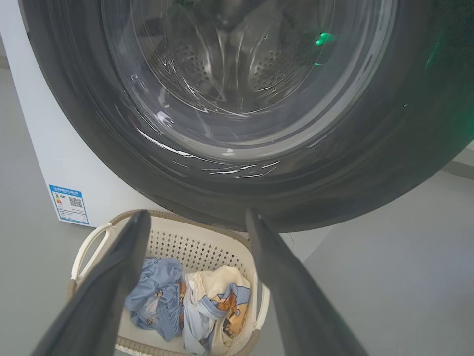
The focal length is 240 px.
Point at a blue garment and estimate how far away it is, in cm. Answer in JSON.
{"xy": [153, 303], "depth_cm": 42.1}
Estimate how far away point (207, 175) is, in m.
0.37
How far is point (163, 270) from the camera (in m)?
0.42
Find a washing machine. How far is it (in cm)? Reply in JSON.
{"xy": [215, 108], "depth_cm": 37.7}
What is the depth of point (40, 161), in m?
0.43
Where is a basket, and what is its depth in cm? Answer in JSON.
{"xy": [208, 247], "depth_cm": 48.6}
